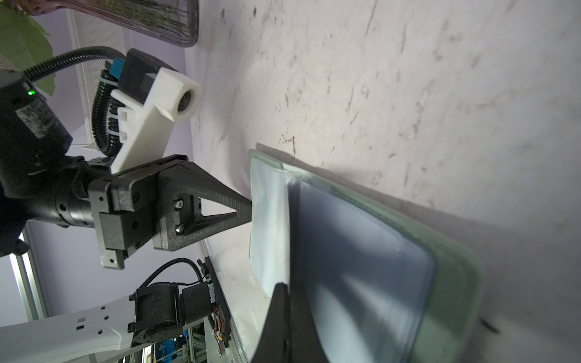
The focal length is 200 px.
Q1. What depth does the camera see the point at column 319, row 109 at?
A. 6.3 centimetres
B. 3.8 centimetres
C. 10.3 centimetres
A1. C.

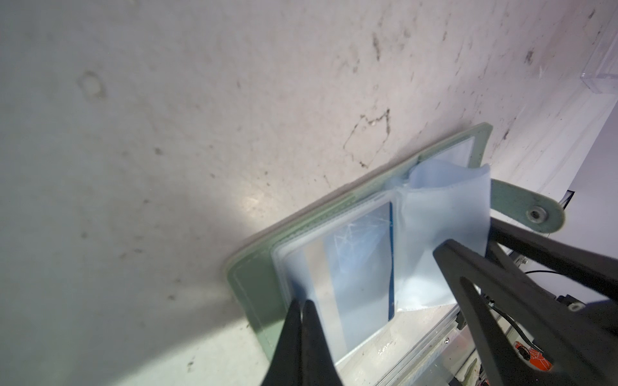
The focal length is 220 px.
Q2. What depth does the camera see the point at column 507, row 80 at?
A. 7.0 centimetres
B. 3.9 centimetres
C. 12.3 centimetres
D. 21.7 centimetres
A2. C.

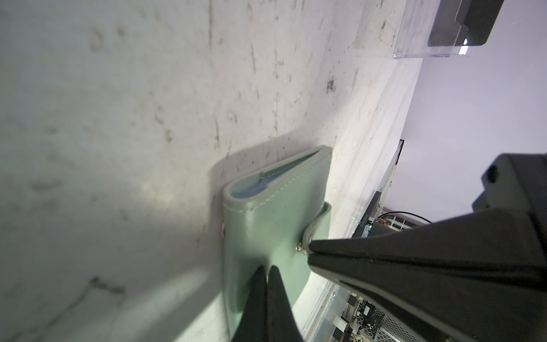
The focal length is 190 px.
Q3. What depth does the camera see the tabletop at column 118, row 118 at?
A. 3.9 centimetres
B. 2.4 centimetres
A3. A.

